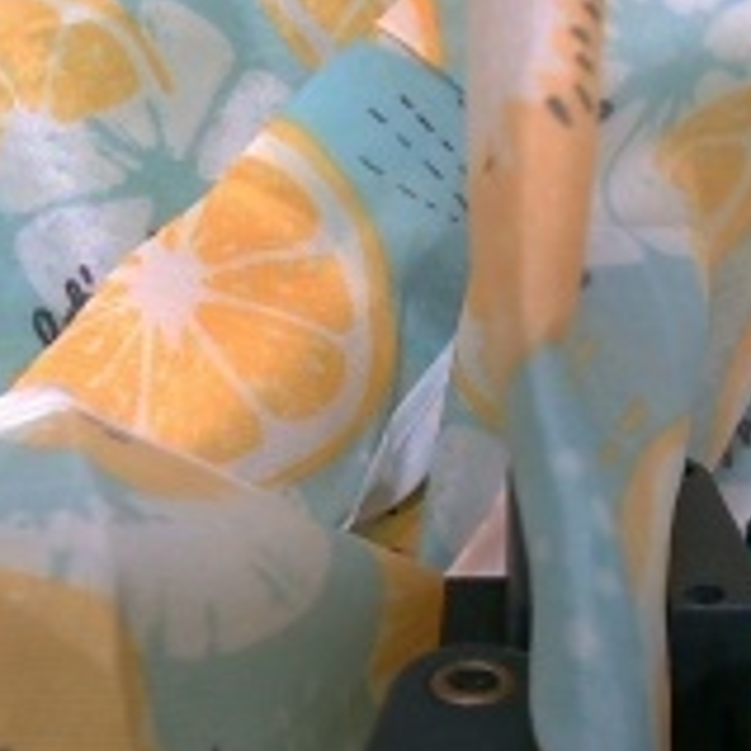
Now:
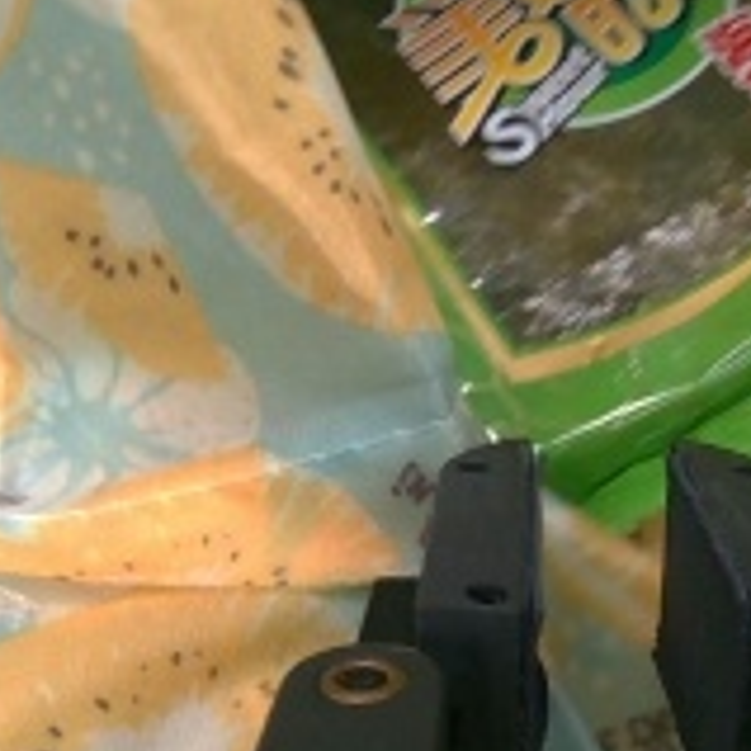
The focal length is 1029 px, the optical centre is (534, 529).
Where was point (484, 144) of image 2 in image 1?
out of view
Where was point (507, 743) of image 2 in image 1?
on the gripper
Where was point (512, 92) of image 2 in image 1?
hidden
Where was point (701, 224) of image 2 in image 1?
out of view
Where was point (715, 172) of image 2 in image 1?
out of view
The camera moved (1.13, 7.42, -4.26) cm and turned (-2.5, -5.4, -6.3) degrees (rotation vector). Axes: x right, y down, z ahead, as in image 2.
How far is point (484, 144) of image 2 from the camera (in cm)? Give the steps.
Match in image 1: out of view, so can't triangulate
Depth ~ 14.5 cm
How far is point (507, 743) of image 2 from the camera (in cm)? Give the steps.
Match in image 1: it moves with the camera, so can't triangulate
Depth ~ 8.2 cm
